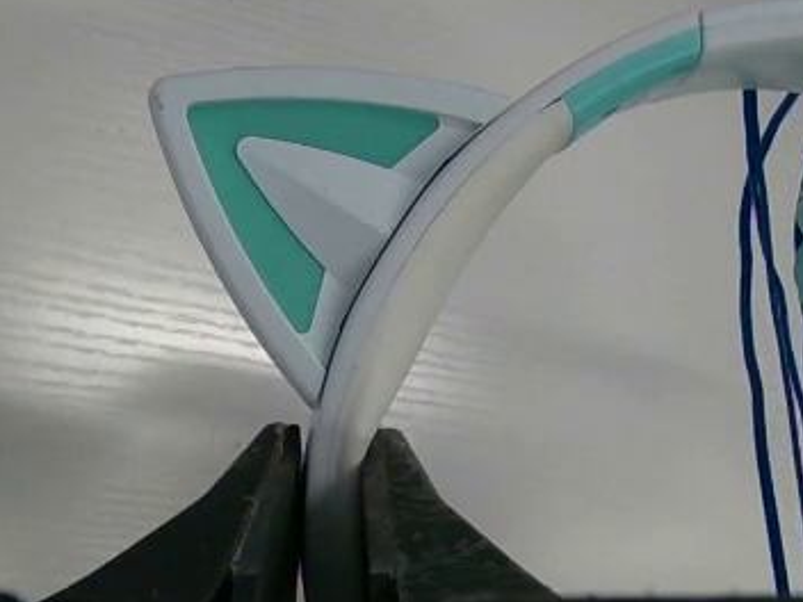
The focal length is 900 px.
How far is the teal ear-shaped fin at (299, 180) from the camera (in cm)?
11.4
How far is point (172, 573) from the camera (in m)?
0.085
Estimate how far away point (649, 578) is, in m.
0.328
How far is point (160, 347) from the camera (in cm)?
26.0
